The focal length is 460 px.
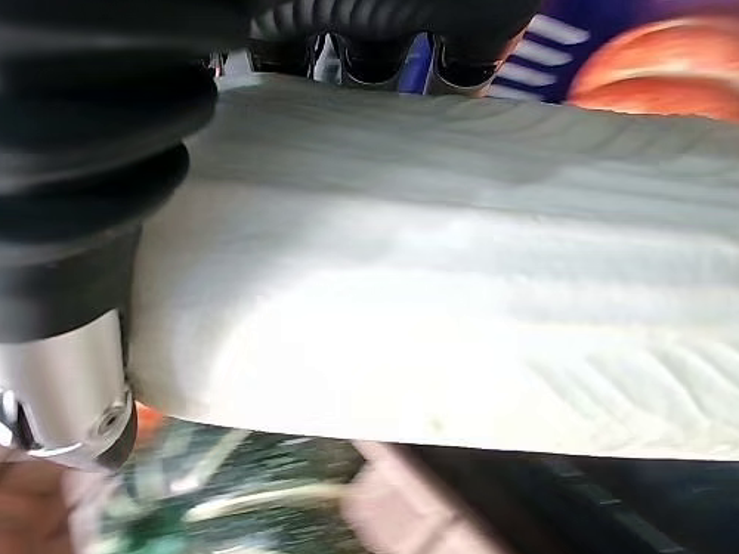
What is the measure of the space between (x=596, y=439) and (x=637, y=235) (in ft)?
0.15

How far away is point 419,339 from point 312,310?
2.2 centimetres

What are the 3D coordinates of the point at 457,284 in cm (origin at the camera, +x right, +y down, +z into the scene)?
(1.7, 0.2, 9.4)

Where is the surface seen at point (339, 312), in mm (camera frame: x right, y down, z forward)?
(-6, 7, 89)

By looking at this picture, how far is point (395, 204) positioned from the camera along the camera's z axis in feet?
0.30

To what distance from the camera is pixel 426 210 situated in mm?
92

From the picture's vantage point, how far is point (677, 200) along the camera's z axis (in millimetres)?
109

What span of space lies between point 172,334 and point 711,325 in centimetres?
10.9

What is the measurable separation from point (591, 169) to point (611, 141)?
0.046 feet

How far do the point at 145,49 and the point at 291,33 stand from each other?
41 millimetres

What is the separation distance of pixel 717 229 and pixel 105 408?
5.12 inches

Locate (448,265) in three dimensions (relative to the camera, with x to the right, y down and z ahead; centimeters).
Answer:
(1.5, -0.2, 9.3)

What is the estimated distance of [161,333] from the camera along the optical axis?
0.289 ft

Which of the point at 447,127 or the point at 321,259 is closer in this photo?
the point at 321,259

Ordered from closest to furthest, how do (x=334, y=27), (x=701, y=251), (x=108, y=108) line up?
(x=108, y=108), (x=334, y=27), (x=701, y=251)

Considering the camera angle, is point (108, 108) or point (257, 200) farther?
point (257, 200)

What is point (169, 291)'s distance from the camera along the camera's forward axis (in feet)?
0.29

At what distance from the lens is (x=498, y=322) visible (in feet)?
0.31

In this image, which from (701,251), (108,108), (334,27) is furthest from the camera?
(701,251)

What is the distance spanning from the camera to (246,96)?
0.10 meters

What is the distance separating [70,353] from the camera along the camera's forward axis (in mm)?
69

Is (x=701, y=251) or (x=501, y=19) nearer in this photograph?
(x=501, y=19)

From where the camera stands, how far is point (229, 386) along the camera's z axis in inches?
3.64
